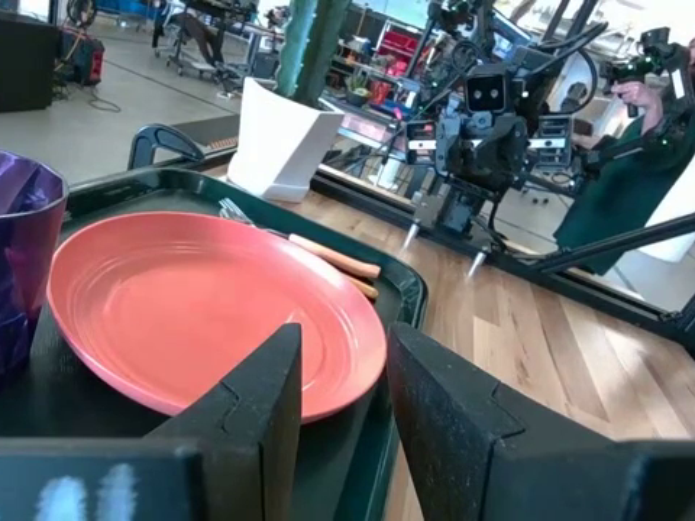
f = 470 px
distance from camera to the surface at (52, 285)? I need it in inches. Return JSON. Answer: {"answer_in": 10.9}
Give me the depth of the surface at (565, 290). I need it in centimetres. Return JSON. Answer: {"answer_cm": 73.6}
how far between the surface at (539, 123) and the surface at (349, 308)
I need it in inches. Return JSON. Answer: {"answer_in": 13.0}
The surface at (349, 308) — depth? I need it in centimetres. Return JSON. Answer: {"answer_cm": 40.7}
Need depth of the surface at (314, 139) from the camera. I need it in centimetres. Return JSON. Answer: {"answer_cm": 63.9}
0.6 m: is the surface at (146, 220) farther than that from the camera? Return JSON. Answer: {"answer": false}
